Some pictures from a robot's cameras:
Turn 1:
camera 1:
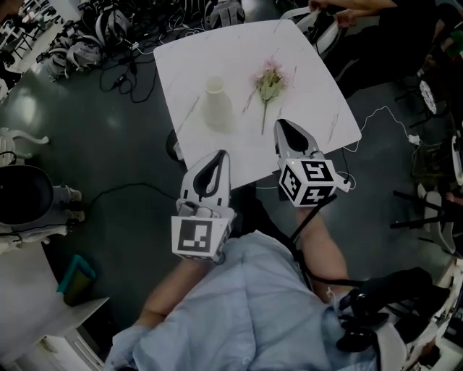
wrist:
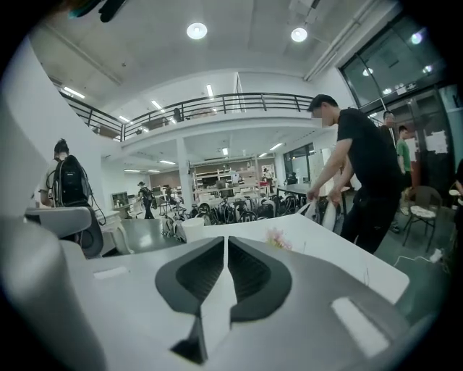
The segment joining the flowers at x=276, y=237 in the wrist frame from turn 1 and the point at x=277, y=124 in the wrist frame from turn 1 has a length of 3.33 m.
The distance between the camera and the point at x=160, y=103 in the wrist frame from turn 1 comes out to 4.48 m.
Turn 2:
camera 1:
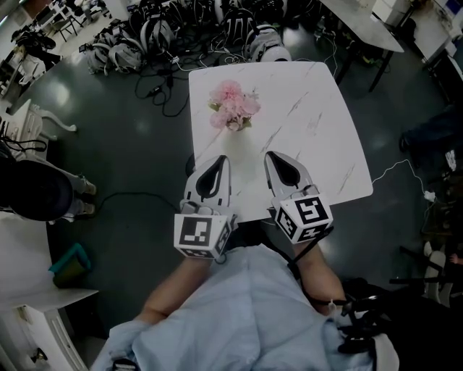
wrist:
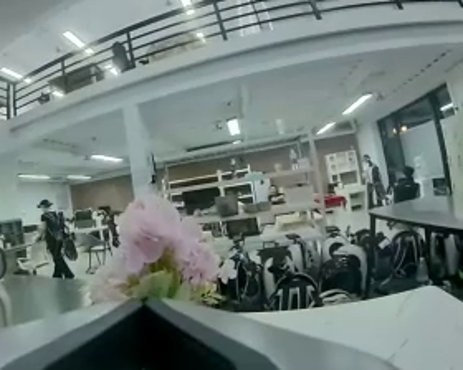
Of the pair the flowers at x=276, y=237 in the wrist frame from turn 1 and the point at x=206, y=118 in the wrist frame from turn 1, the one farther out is the point at x=206, y=118 in the wrist frame from turn 1.
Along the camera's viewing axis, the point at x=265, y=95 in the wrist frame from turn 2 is 3.89 m out.
